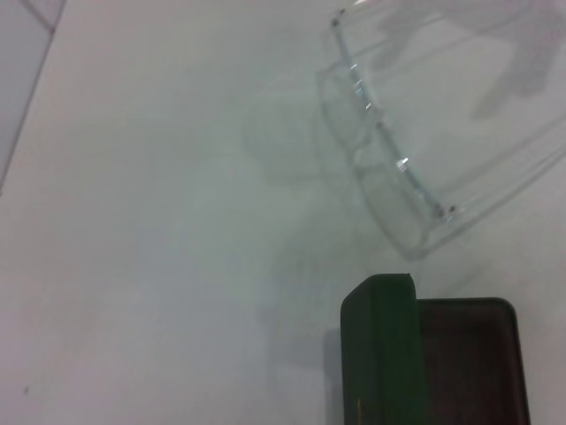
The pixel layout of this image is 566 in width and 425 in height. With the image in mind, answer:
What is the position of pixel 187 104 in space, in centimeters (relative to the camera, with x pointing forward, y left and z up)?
(37.9, 6.3, 7.7)

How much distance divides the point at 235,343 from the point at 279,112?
15.2cm

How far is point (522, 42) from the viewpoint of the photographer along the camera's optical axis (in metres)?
0.329

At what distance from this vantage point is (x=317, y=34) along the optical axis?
1.219 ft

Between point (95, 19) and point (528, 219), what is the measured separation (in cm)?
34.9

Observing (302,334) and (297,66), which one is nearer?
(302,334)

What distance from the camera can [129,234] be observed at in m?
0.353

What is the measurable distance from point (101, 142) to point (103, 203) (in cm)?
4.9

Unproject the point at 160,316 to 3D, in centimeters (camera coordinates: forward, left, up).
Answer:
(32.6, 7.0, -6.1)

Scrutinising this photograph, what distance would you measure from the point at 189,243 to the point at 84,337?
0.283 ft

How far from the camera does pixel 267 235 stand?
32.7 cm

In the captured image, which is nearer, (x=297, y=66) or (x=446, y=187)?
(x=446, y=187)

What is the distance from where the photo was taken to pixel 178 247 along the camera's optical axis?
0.340m

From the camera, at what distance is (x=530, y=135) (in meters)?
0.307

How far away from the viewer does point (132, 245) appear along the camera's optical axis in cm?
34.9

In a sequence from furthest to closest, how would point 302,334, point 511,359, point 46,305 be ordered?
point 46,305
point 302,334
point 511,359

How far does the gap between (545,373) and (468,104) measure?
0.156m

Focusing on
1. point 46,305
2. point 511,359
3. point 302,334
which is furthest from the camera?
point 46,305

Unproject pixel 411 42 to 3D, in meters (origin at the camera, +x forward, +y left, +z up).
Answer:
(0.349, -0.087, 0.111)

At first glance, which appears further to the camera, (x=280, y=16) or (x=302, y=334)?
(x=280, y=16)

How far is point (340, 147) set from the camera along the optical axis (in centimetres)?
33.6

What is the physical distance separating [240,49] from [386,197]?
0.157 meters

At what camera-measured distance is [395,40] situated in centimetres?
35.3
